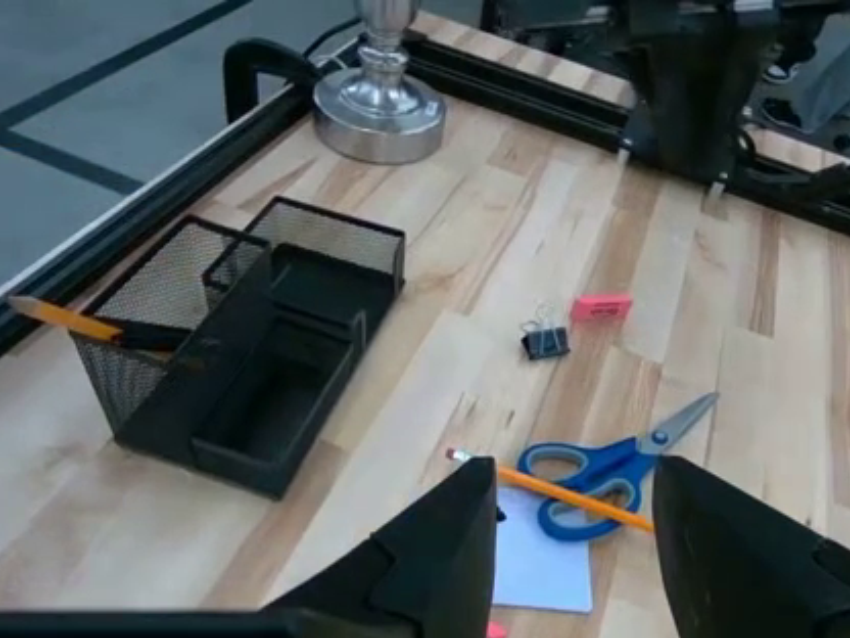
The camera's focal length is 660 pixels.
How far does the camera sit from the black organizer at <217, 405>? 390 millimetres
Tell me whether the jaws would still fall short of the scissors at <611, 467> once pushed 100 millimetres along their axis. yes
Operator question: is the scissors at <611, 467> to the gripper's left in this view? no
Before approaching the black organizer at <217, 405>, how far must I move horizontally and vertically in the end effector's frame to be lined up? left 190 millimetres; down 95 millimetres
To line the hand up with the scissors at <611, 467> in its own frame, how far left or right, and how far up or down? right 50 millimetres; down 151 millimetres
